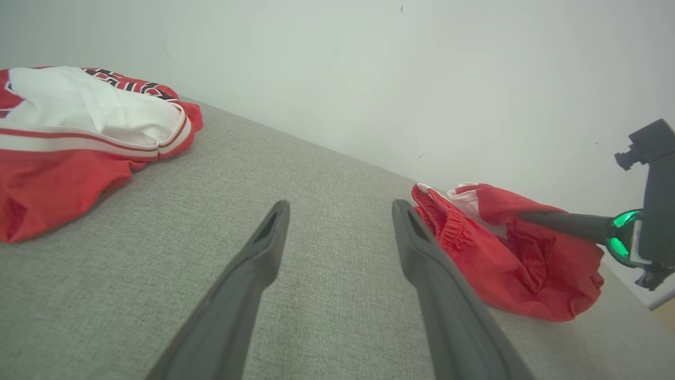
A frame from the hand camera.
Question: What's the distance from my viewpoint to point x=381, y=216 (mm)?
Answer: 316 mm.

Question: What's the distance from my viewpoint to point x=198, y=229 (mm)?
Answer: 207 mm.

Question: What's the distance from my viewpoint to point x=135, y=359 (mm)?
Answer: 137 mm.

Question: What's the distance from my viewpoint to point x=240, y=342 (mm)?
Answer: 65 mm.

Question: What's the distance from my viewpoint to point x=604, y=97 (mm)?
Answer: 549 mm.

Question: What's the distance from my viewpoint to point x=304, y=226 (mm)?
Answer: 252 mm.

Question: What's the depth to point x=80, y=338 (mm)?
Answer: 133 mm.

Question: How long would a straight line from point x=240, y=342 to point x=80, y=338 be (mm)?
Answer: 143 mm.

